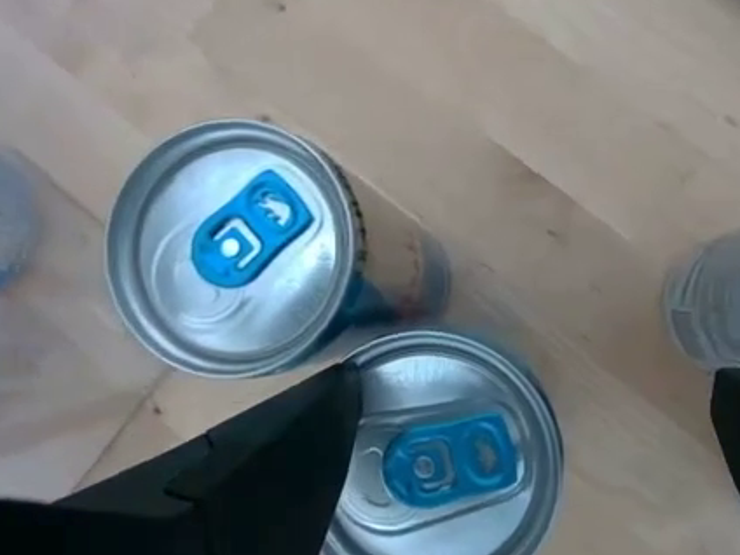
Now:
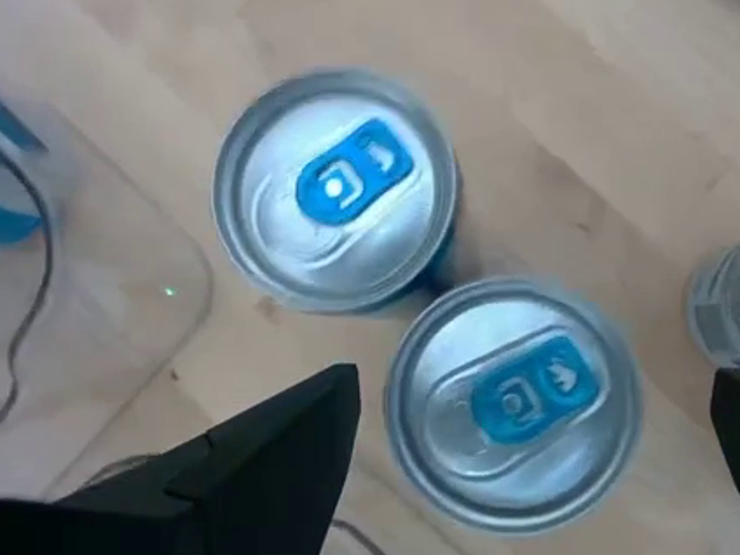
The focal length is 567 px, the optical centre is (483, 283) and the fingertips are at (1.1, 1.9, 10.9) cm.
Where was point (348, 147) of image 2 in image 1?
[241, 203]
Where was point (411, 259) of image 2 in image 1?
[317, 316]
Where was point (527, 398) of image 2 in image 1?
[440, 464]
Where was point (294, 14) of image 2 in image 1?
[246, 30]
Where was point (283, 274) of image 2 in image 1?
[187, 341]
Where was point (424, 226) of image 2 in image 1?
[326, 280]
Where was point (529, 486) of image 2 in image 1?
[442, 551]
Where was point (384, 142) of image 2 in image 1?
[280, 194]
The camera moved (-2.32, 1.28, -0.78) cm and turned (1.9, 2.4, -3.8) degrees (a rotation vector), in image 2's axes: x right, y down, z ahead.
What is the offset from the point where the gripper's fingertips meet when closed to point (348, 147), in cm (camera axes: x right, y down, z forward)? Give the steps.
Match in image 1: (241, 203)
Lens distortion: small
Without the rotation = (241, 203) rotated by (-1.9, -2.4, 3.8) degrees = (219, 204)
Parallax in x = 219 − 348 = -129 px
Pixels from centre = 219 − 483 = -264 px
Depth = (focal length × move right − pixels from centre × move ahead) ÷ parallax = (567 × (-2.32) − (-264) × (-0.78)) ÷ (-129) = (-1315.44 − 205.92) ÷ (-129) = -1521.36 ÷ (-129) = 11.8 cm
Right of the camera = (x − centre x) × depth ÷ focal length = (348 − 483) × 11.8 ÷ 567 = -2.8 cm
Down from the camera = (y − centre y) × depth ÷ focal length = (147 − 283) × 11.8 ÷ 567 = -2.8 cm
Offset = (right, down, depth) − fingertips = (-2.8, -2.8, 11.8) − (1.1, 1.9, 10.9) = (-3.9, -4.7, 0.9) cm
Would the fingertips close on that exact spot? no
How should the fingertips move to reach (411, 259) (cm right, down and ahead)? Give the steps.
Match in image 1: (317, 316)
Lens distortion: small
Without the rotation = (317, 316) rotated by (-1.9, -2.4, 3.8) degrees = (288, 323)
Parallax in x = 288 − 411 = -123 px
Pixels from centre = 288 − 483 = -195 px
Depth = (focal length × move right − pixels from centre × move ahead) ÷ parallax = (567 × (-2.32) − (-195) × (-0.78)) ÷ (-123) = (-1315.44 − 152.1) ÷ (-123) = -1467.54 ÷ (-123) = 11.9 cm
Right of the camera = (x − centre x) × depth ÷ focal length = (411 − 483) × 11.9 ÷ 567 = -1.5 cm
Down from the camera = (y − centre y) × depth ÷ focal length = (259 − 283) × 11.9 ÷ 567 = -0.5 cm
Offset = (right, down, depth) − fingertips = (-1.5, -0.5, 11.9) − (1.1, 1.9, 10.9) = (-2.6, -2.4, 1.0) cm
Would the fingertips close on that exact spot? no
